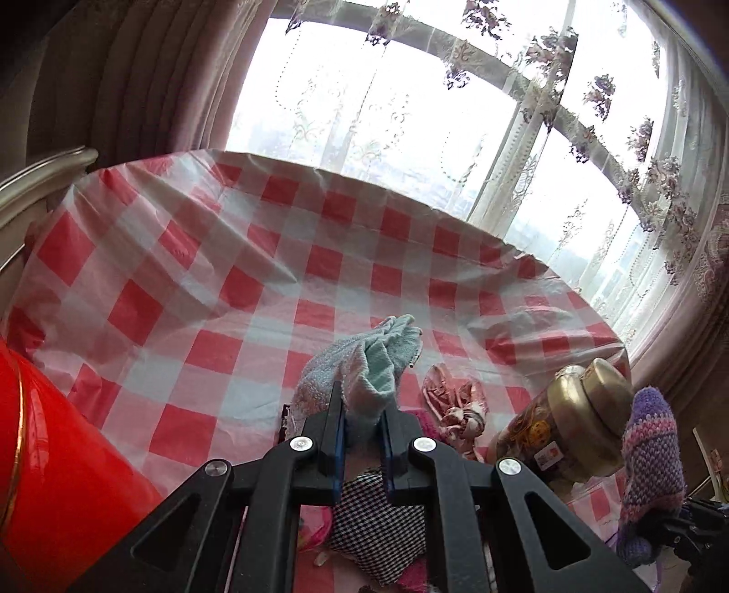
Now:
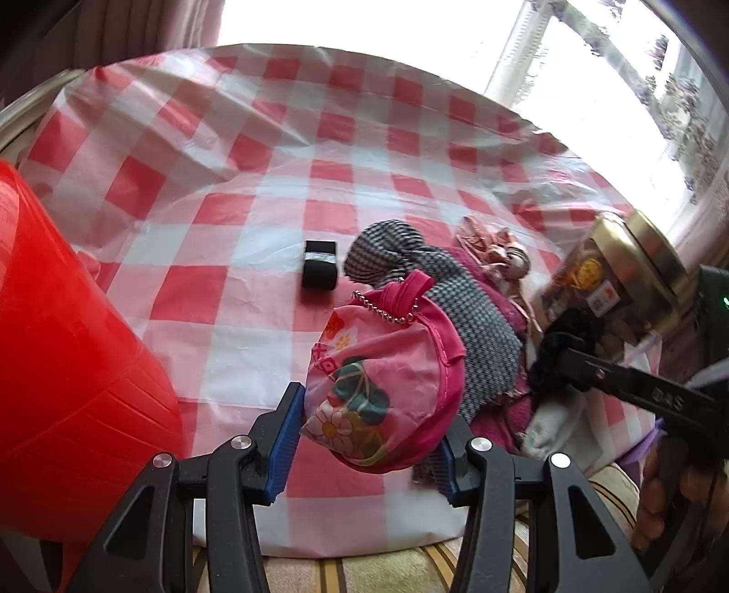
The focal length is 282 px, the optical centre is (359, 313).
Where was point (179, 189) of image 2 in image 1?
[174, 321]
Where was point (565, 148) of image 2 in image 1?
[545, 268]
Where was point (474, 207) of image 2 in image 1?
[446, 350]
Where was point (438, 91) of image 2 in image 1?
[425, 221]
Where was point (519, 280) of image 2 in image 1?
[474, 438]
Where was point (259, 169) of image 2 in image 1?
[249, 308]
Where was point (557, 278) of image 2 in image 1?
[512, 431]
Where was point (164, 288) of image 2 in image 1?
[160, 426]
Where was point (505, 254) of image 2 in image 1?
[461, 417]
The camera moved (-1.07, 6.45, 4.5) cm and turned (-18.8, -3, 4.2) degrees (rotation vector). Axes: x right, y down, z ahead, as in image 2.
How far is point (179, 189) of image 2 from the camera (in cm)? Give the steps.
Same point in image 1: (174, 321)
Lens distortion: too large to triangulate
Estimated depth ≈ 23.4 cm
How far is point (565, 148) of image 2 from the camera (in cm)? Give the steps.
Same point in image 1: (545, 268)
Lens distortion: too large to triangulate
Estimated depth ≈ 43.2 cm
